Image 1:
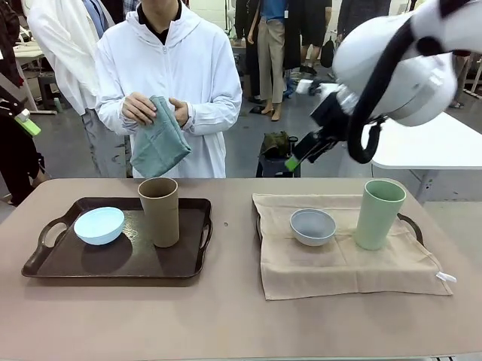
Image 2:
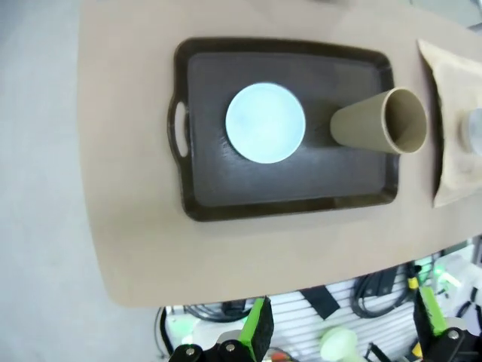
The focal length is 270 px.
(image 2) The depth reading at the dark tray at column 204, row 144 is 337 mm.
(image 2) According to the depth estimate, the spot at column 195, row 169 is 340 mm from the camera.
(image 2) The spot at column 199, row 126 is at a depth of 333 mm.
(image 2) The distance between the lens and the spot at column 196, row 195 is 345 mm.
